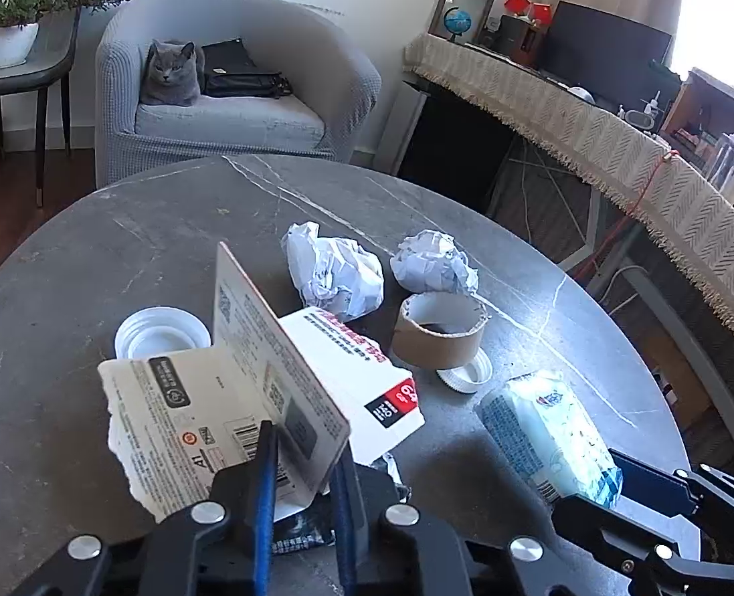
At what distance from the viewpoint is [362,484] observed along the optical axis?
0.292 feet

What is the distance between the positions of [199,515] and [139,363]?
0.075 m

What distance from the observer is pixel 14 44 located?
2.230 ft

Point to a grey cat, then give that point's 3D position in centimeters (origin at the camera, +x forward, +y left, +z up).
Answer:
[170, 73], at (74.4, 41.1, 51.6)

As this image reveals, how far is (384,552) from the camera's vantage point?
6.9 cm

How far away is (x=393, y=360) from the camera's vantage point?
207mm

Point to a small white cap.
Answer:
(462, 374)

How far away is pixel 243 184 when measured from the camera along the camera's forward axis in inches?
11.49

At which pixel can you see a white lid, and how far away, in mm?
(161, 336), 162 mm

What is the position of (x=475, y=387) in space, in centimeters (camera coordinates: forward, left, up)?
(20.5, -5.7, -4.5)

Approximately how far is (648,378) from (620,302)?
0.897 metres

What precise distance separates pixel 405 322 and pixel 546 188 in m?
1.537

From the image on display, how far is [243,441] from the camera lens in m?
0.115

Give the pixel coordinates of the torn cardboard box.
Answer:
(278, 384)

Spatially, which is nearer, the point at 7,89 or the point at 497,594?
the point at 497,594

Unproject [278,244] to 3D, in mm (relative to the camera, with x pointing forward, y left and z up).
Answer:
(246, 54, 33)

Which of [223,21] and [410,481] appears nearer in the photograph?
[410,481]

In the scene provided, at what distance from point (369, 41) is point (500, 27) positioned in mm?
578

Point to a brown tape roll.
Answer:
[440,333]

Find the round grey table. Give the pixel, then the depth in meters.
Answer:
(53,289), 0.159 meters

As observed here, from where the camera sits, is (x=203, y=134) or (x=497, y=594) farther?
(x=203, y=134)

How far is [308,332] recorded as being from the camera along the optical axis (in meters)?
0.166

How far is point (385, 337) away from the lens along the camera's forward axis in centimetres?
21.8
